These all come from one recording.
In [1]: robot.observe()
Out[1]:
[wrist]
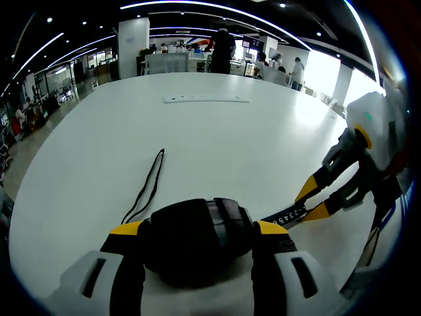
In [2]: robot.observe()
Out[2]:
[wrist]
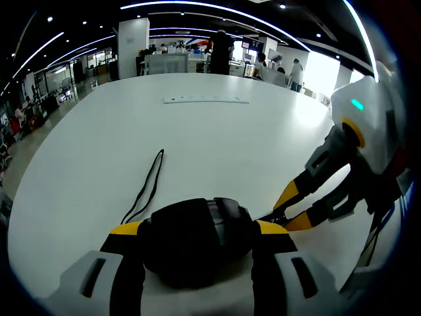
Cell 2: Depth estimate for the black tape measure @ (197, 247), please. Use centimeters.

about 7 cm

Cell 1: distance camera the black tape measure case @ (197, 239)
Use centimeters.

about 7 cm

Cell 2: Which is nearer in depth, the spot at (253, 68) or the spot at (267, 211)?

the spot at (267, 211)

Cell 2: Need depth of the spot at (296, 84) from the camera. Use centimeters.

about 309 cm

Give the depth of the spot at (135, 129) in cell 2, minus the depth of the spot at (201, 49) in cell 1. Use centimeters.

-385 cm

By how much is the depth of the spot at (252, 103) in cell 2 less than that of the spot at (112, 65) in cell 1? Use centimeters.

290 cm

